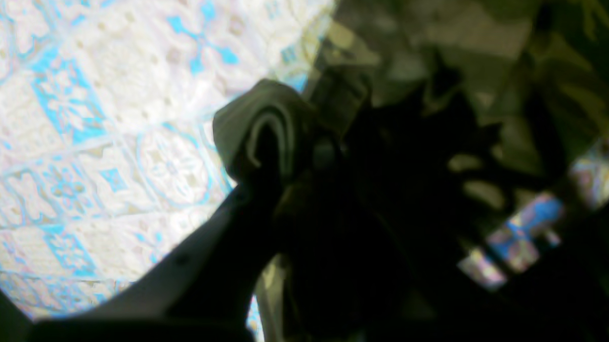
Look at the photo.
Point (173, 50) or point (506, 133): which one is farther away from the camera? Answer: point (173, 50)
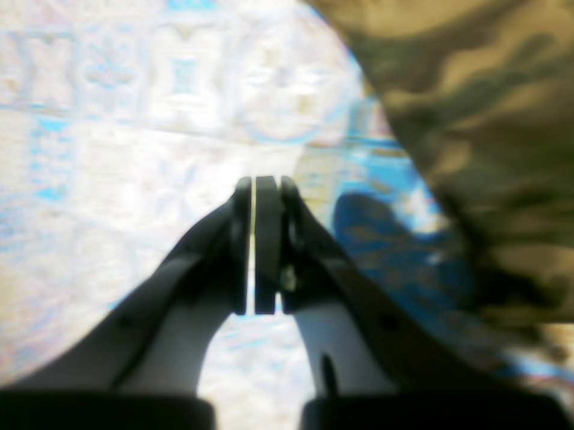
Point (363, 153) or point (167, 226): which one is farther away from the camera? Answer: point (167, 226)
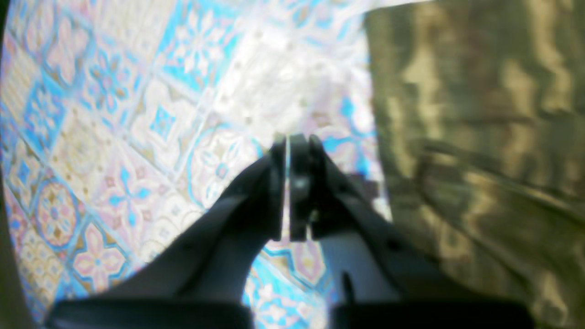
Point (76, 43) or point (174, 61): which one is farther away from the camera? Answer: point (76, 43)
